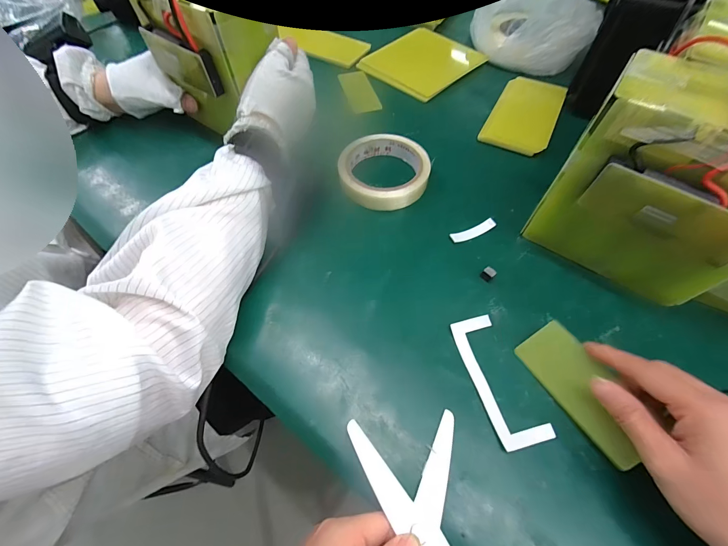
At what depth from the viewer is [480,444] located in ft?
0.744

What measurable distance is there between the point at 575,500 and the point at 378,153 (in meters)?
0.361

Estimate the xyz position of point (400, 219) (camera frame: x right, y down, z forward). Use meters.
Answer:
(0.038, -0.055, 0.332)

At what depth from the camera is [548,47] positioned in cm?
44.2

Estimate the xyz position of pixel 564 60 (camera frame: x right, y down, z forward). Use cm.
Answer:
(28.0, -29.5, 45.0)

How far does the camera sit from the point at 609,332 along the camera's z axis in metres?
0.271

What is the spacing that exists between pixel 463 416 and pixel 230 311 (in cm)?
19.1

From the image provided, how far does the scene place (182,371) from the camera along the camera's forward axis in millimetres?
210

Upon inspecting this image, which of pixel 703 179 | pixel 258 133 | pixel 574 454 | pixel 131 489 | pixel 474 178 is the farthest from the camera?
pixel 131 489

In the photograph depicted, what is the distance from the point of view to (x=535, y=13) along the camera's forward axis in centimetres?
42.4

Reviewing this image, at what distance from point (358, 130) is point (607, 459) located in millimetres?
402

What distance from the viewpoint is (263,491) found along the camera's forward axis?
2.753 feet

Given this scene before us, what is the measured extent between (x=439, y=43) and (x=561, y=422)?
54.1cm

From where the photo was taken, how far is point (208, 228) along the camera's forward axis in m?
0.243

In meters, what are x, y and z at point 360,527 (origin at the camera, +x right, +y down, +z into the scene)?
(-0.002, 0.150, 0.190)

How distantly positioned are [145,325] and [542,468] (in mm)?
277

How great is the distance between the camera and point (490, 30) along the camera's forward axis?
48.5 cm

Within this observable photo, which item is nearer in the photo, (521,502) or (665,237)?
(521,502)

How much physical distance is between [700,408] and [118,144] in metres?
0.614

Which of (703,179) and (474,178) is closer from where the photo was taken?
(703,179)

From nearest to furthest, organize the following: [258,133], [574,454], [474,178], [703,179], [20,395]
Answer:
[20,395] < [703,179] < [574,454] < [258,133] < [474,178]

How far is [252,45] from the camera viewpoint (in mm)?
310

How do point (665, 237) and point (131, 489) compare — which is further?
point (131, 489)
